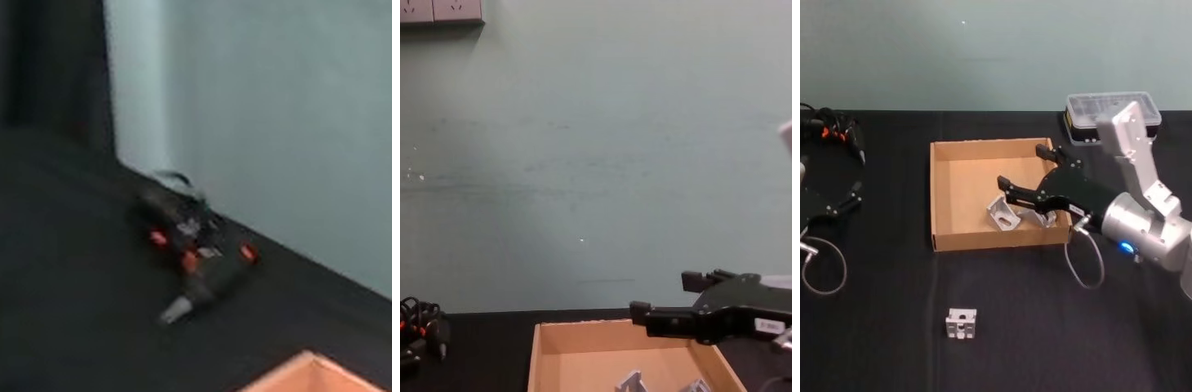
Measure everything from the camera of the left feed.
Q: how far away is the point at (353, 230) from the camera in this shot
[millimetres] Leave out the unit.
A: 909
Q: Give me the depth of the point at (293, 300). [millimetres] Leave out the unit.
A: 515
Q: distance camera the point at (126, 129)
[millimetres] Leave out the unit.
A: 1145
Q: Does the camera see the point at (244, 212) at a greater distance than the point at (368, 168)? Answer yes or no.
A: Yes.
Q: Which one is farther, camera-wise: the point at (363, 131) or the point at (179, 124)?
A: point at (179, 124)
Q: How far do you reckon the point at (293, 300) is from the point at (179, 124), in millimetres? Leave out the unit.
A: 670
